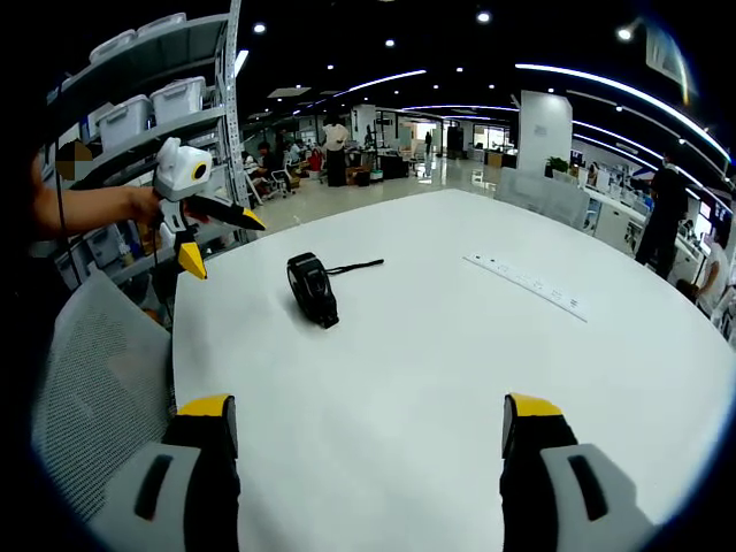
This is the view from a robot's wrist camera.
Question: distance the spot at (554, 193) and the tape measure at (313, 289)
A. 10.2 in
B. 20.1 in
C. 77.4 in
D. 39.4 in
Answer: D

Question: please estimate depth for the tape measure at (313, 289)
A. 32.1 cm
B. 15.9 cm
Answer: A

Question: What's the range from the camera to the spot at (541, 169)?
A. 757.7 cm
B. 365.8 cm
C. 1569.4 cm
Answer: B

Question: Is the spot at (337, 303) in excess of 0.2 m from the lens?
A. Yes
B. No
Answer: A

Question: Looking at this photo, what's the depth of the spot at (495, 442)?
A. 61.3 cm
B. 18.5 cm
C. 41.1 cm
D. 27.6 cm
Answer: B

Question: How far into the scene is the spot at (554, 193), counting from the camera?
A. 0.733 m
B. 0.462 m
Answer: A

